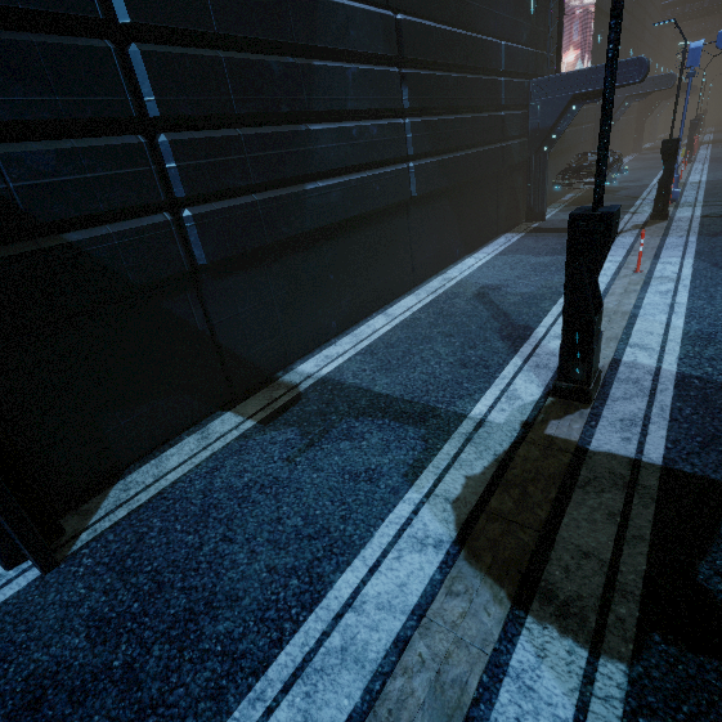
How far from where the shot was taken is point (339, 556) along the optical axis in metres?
4.05

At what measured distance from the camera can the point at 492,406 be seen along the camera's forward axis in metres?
5.84

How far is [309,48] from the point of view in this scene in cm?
681

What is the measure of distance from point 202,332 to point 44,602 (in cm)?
365

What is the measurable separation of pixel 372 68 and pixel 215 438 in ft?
24.7

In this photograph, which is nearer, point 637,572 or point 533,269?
point 637,572

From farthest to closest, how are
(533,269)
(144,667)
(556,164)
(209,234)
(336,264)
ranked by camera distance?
(556,164)
(533,269)
(336,264)
(209,234)
(144,667)

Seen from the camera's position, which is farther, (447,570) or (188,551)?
(188,551)

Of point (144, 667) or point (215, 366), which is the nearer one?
point (144, 667)

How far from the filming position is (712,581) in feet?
10.8

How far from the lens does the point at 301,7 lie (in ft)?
21.4

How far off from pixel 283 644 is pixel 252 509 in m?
1.63

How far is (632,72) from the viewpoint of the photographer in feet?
41.8

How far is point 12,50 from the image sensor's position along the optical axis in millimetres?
4028

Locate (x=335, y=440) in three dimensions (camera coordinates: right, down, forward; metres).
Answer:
(-0.35, 1.09, 5.68)

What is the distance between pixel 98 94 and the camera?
182 inches

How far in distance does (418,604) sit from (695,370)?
530 centimetres

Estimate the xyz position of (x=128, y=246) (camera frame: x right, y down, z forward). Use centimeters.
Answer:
(-288, -142, 514)

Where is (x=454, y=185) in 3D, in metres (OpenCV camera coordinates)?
(2.75, -5.13, 11.91)

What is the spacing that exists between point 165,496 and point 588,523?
480 cm

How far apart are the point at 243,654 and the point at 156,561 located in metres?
1.54

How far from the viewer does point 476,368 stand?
6.83m

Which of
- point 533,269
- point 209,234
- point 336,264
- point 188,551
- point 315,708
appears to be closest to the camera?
point 315,708
